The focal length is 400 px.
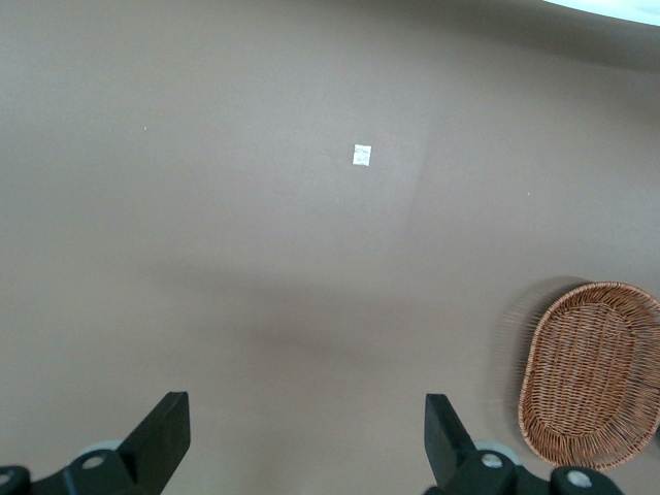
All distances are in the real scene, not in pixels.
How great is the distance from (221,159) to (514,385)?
573 millimetres

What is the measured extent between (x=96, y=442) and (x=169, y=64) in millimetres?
600

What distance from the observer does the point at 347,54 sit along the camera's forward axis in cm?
56.2

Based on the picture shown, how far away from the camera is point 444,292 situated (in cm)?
61.6

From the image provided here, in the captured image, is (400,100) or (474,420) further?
(474,420)

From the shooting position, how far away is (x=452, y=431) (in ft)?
0.367

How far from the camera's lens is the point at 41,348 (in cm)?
61.2

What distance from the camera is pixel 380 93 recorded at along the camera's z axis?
571mm

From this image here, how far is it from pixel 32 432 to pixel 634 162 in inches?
40.04

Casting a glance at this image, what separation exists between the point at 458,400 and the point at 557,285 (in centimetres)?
24.1

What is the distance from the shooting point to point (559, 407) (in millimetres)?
636

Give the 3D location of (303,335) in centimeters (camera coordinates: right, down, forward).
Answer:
(-4.5, 12.8, 61.9)

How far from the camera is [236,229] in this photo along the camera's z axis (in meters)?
0.595

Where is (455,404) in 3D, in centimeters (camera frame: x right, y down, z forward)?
(20.1, 24.9, 65.4)

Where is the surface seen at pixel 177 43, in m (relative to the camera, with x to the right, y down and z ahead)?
(-0.217, -0.292, 0.555)

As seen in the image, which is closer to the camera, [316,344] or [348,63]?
[348,63]

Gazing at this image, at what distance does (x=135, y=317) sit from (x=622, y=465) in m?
0.807

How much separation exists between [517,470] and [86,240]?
0.648m

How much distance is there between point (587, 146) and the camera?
1.939ft

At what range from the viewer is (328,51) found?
22.09 inches

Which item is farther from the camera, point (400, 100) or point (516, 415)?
point (516, 415)
